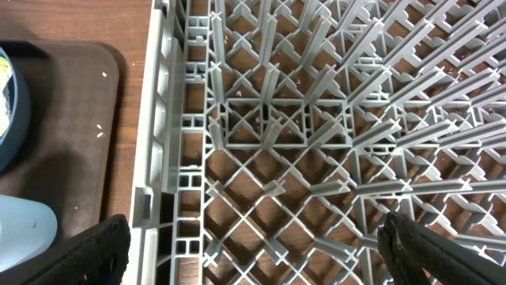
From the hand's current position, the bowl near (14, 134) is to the left.
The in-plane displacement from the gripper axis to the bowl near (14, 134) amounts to 24 cm left and 3 cm down.
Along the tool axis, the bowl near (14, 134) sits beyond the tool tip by 16 cm.
